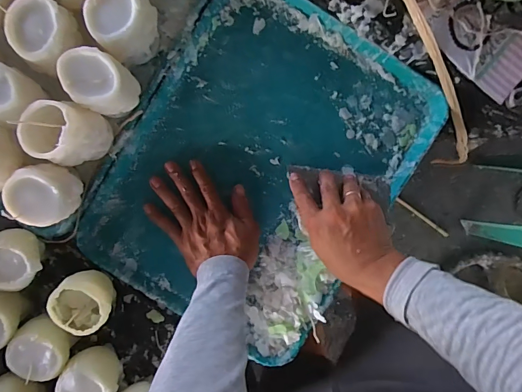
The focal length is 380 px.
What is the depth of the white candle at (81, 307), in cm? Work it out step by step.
Edge pixels: (46, 302), (114, 302)
Real span: about 9.0 cm
Span in the image = 114 - 46 = 68 px
Distance = focal length * real span / span in the image = 380 * 9.0 / 68 = 50.3 cm
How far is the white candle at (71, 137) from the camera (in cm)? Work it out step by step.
Edge pixels: (19, 117), (112, 145)
Real span: about 11.6 cm
Span in the image = sqrt((112 - 19)^2 + (145 - 117)^2) = 97 px
Distance = focal length * real span / span in the image = 380 * 11.6 / 97 = 45.4 cm
